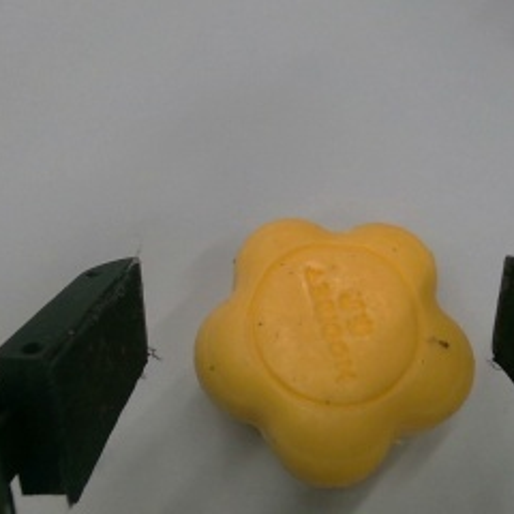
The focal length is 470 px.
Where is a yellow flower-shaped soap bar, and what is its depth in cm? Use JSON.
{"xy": [337, 360], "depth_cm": 10.1}
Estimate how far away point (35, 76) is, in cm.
19.1
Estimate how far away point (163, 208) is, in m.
0.161
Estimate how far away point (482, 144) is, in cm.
17.2
